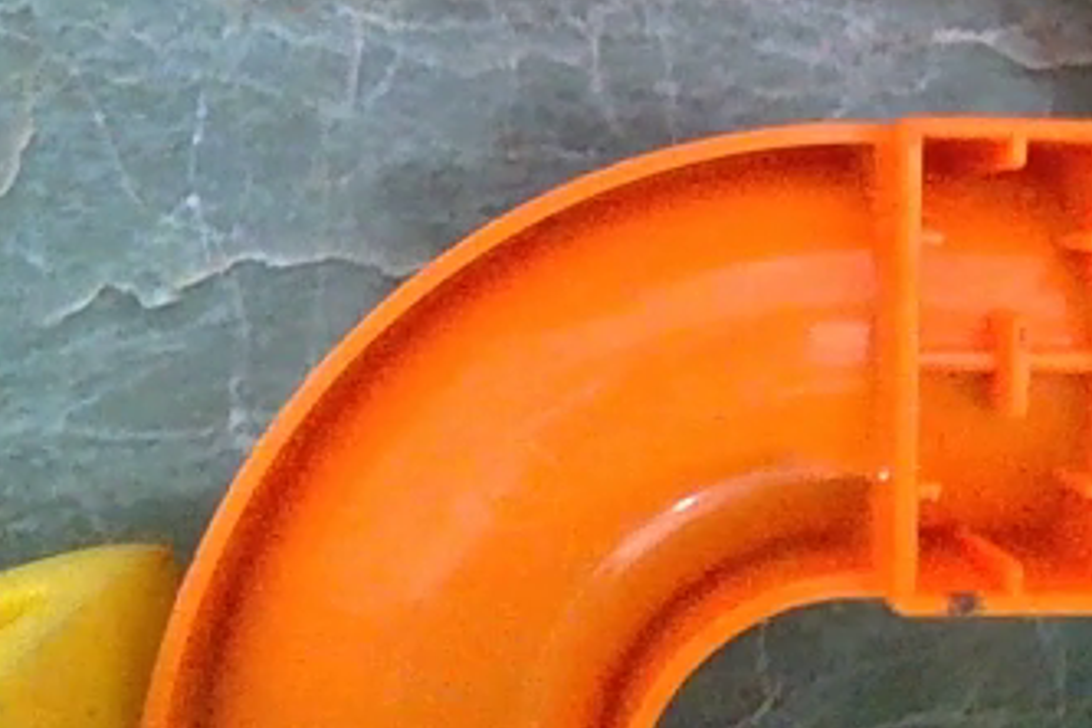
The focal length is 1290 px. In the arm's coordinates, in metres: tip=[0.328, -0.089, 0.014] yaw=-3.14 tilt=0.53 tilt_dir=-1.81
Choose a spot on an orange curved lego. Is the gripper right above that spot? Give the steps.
Orange curved lego: at (752, 375)
Where the gripper would land: (699, 650)
Error right in the image ≈ 0.002 m
Error up in the image ≈ 0.022 m
Image right, in the arm's axes = (cos(yaw), sin(yaw)) = (cos(-3.14), sin(-3.14)) = (-1.000, -0.002)
Image up, in the arm's axes = (-sin(yaw), cos(yaw)) = (0.002, -1.000)
Move = error right · image right + error up · image up = 0.002 · (-1.000, -0.002) + 0.022 · (0.002, -1.000) = (-0.002, -0.022) m
Goal = tip + move = (0.328, -0.089) + (-0.002, -0.022) = (0.326, -0.111) m
Distance to move = √((-0.002)² + (-0.022)²) = 0.022 m
Lined up (within 0.02 m)? 0.022 ≥ 0.02, so no
